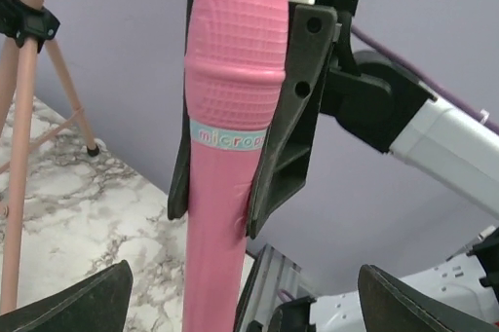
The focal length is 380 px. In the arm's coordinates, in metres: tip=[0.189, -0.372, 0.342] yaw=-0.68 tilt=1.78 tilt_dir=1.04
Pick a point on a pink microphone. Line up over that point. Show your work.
Pink microphone: pixel (237, 35)
Spot straight below the gripper: below the picture
Offset right in the picture ~ -0.045 m
Offset up in the picture ~ 0.055 m
Picture right, in the arm's axes = (cos(yaw), sin(yaw)) = (cos(-0.68), sin(-0.68)) = (0.778, -0.629)
Picture up, in the arm's axes = (-sin(yaw), cos(yaw)) = (0.629, 0.778)
Move = offset right * picture right + offset up * picture up = -0.045 * (0.778, -0.629) + 0.055 * (0.629, 0.778) = (0.000, 0.071) m
Goal = tip + move = (0.189, -0.372) + (0.000, 0.071) = (0.189, -0.301) m
Distance to move = sqrt(0.000**2 + 0.071**2) = 0.071 m
Lined up before the move (within 0.02 m)? 0.071 >= 0.02, so no
